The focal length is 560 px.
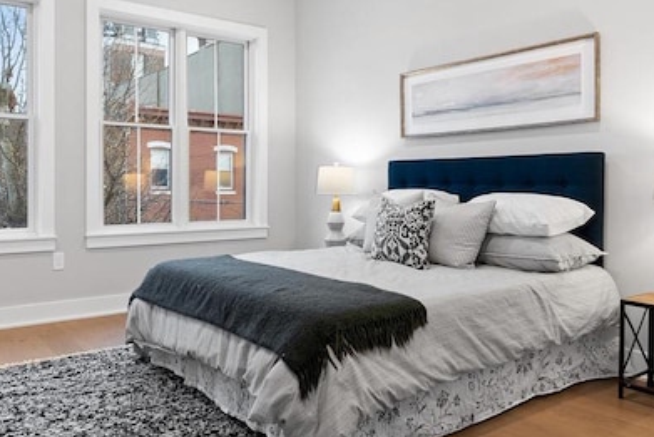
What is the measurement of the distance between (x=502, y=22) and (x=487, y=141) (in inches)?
29.3

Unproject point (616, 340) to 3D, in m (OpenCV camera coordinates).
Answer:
(1.53, 0.65, 3.22)

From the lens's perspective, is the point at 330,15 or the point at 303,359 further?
the point at 330,15

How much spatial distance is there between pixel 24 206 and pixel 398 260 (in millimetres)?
2693

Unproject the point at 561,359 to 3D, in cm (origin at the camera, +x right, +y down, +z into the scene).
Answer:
(113, 68, 291)

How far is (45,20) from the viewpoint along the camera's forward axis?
376 cm

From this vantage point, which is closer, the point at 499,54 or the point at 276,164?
the point at 499,54

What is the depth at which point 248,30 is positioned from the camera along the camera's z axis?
490 centimetres

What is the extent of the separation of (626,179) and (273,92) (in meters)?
2.99

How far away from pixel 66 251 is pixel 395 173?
2.49 meters

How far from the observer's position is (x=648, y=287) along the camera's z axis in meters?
3.13

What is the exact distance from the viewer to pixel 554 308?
2750 millimetres

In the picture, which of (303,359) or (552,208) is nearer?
(303,359)

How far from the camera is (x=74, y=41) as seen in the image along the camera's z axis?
3902mm

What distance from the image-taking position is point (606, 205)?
10.7 ft

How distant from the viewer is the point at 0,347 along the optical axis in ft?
10.6

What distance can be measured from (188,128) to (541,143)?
8.86 feet

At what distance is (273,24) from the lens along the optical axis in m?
5.08

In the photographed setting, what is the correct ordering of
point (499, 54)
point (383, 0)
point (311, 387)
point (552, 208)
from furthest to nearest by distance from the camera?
point (383, 0)
point (499, 54)
point (552, 208)
point (311, 387)

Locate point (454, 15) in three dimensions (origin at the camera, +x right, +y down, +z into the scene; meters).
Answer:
(0.85, -1.38, 3.93)

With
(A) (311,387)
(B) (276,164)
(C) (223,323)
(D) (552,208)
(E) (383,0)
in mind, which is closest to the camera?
(A) (311,387)

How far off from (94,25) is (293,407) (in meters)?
3.37

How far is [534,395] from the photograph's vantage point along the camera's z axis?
9.10ft
